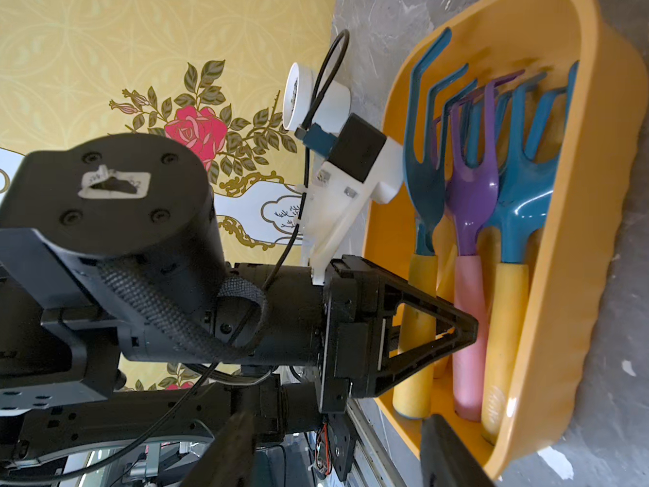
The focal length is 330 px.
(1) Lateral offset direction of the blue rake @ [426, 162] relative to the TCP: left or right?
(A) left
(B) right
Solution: B
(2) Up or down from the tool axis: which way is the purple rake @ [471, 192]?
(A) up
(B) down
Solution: A
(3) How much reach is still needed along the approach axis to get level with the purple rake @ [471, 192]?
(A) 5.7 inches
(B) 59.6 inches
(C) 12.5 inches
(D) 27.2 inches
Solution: A
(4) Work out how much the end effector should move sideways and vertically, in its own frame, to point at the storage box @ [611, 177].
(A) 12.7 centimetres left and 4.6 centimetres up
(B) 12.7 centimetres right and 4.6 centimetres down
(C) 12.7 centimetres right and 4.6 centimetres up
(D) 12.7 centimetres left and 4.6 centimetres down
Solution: C
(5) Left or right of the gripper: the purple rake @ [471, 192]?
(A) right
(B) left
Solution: A
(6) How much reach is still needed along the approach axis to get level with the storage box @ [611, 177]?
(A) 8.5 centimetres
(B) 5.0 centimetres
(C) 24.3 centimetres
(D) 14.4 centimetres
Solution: A
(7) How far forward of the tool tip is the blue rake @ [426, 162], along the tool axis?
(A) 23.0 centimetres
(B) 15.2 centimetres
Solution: B
